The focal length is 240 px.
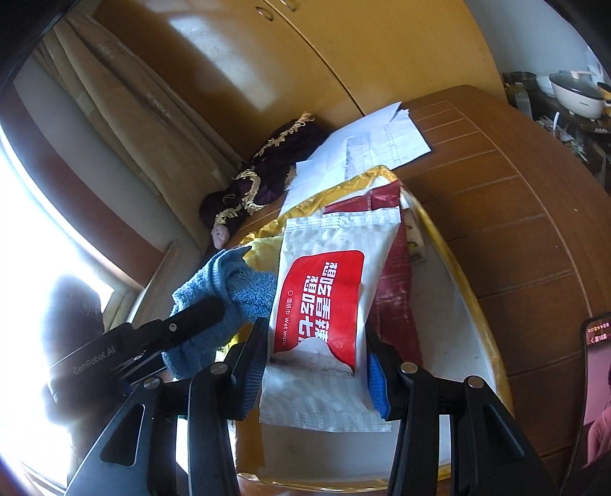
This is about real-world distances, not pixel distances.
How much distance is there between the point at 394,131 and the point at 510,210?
0.983 ft

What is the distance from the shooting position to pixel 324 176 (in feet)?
1.376

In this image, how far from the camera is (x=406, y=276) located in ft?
0.475

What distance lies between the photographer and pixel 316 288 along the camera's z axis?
0.351 feet

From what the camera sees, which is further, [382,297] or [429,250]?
[429,250]

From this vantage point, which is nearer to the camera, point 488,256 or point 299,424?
point 299,424

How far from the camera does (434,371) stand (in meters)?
0.132

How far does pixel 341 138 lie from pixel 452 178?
0.345 m

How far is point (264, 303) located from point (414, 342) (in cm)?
9.7

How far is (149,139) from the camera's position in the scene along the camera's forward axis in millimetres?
422

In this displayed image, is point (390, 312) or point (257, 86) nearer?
point (390, 312)

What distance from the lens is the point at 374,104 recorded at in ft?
1.599

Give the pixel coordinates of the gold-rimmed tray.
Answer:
(467, 292)

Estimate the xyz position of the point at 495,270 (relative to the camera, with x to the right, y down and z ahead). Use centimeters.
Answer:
(14.4, 0.6, 14.3)

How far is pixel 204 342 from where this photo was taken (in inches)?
5.57

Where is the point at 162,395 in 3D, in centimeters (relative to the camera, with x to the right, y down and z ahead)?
(-5.1, 4.6, 5.9)

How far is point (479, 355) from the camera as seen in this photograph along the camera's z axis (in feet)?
0.386
